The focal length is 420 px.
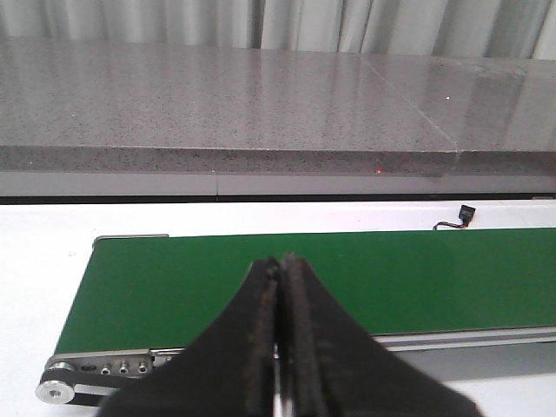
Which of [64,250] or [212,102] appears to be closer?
[64,250]

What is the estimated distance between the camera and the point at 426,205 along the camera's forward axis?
70.1 cm

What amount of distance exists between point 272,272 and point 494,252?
0.456 m

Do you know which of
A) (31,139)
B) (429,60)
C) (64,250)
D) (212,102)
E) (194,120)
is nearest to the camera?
(64,250)

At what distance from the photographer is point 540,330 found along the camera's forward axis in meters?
0.400

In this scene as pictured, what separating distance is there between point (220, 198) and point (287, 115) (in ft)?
0.644

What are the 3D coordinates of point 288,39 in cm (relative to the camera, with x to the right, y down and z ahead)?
(2.9, -42.9, 122.5)

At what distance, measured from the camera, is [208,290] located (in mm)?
412

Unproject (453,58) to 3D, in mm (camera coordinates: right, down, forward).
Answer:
(511, -383, 1258)

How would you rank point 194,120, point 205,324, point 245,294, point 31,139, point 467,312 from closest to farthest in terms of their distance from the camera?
1. point 245,294
2. point 205,324
3. point 467,312
4. point 31,139
5. point 194,120

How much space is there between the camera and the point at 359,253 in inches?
18.63

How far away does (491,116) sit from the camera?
0.817 m

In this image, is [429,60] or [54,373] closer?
[54,373]

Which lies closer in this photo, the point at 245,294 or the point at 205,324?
the point at 245,294

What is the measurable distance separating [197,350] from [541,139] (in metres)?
0.816

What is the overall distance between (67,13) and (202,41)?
1.119 ft

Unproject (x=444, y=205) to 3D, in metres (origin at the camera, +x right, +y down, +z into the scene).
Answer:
(0.273, 0.027, 0.705)

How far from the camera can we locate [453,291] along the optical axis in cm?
42.9

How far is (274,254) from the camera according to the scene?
464mm

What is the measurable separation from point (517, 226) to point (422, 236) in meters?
0.251

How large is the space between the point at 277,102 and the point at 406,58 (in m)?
0.581

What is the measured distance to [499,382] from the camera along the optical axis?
1.385ft

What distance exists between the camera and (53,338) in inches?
17.12
